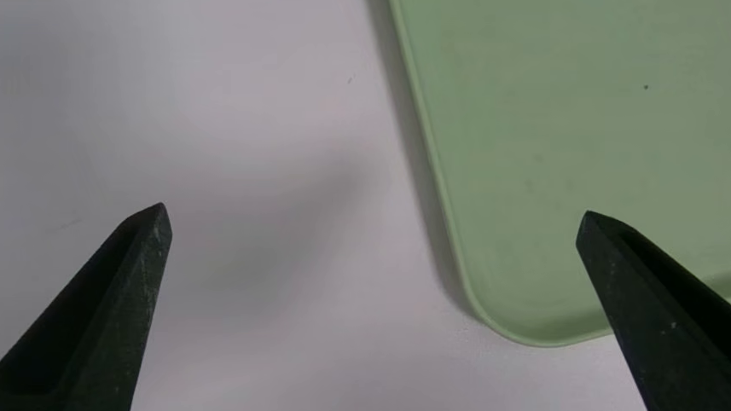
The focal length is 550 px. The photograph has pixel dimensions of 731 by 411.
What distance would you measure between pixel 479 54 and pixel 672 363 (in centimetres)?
15.6

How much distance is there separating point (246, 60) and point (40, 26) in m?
0.09

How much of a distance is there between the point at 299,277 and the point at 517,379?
99 millimetres

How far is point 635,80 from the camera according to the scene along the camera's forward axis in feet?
0.73

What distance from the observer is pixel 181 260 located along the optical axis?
0.724 feet

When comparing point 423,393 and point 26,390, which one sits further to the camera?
point 423,393

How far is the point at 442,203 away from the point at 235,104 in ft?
0.30

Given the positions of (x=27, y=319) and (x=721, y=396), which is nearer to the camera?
(x=721, y=396)

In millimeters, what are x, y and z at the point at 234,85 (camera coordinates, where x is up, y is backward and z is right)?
(48, -220, -53)

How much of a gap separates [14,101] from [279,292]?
13.4 cm

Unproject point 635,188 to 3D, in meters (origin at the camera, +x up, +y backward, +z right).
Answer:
(0.007, -0.224, 0.106)

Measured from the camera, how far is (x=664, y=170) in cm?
22.4

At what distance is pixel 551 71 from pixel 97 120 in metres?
0.18

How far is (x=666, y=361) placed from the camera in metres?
0.09

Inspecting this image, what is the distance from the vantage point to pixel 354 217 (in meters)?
0.22

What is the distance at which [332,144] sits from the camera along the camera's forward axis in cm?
22.2

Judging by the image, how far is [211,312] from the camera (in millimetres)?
222

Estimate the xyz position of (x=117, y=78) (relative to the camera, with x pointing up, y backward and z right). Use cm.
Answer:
(5.1, -21.9, -10.0)

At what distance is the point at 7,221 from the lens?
0.717 ft

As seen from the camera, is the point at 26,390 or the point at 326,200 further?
the point at 326,200

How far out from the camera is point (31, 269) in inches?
8.63
